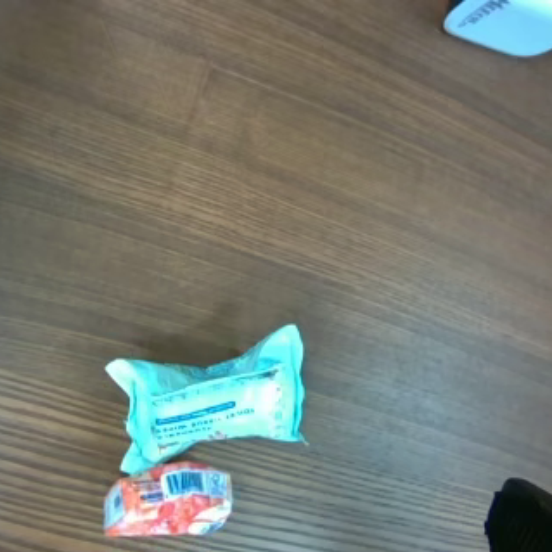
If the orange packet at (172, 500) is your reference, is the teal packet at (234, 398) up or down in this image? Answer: up
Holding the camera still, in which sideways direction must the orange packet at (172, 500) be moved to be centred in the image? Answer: right
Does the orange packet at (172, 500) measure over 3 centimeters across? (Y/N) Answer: Y
